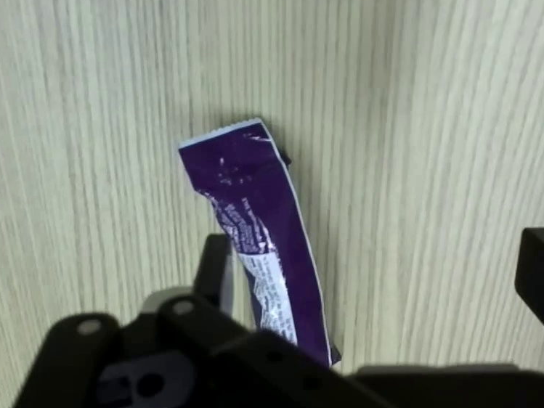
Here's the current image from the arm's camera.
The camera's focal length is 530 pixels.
distance from camera to the point at (36,385)	9.3 cm
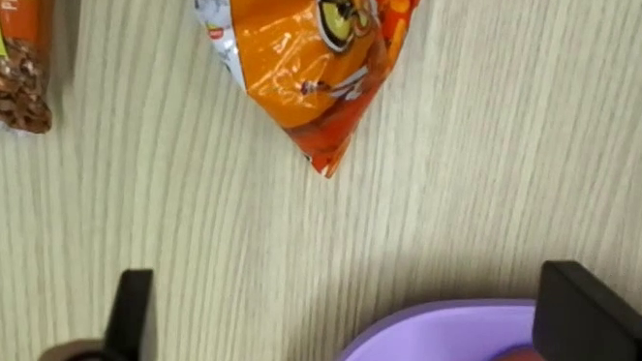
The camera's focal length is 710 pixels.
distance from camera to the point at (460,320)	32.7 cm
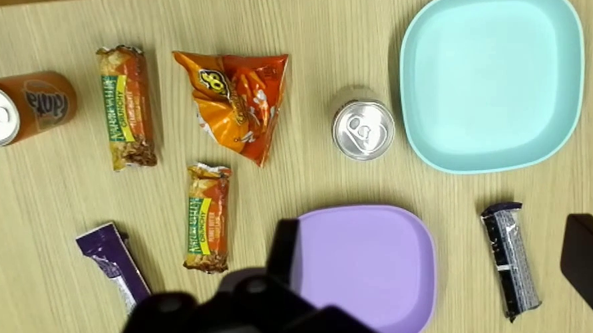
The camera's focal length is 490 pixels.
distance from camera to the orange snack bag located at (241,102)	46.8 cm
